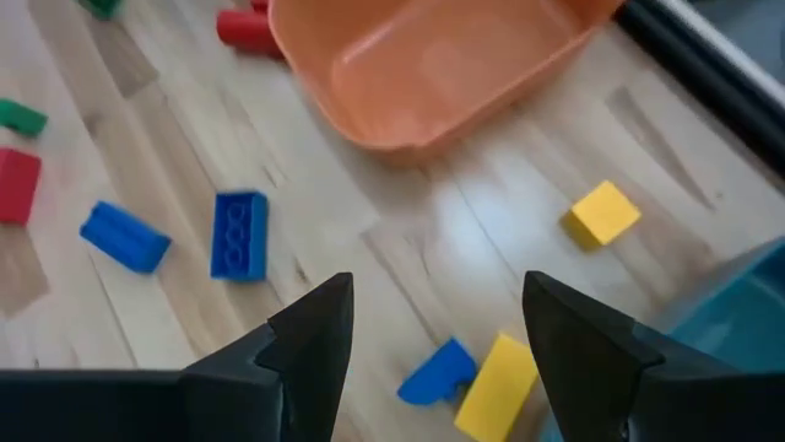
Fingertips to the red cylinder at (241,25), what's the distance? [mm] 311 mm
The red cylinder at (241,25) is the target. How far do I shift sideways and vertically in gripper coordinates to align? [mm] 139 mm left / 94 mm up
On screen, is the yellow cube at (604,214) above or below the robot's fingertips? above
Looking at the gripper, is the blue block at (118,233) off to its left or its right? left
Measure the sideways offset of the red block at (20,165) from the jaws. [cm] 33.9 cm left
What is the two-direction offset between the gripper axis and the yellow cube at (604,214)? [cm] 11.5 cm right / 2.3 cm down
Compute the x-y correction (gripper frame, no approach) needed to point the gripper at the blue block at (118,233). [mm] 229 mm left / 60 mm down
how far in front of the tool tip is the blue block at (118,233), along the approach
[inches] 7.4 in
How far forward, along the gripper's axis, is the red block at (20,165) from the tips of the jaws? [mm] 241 mm
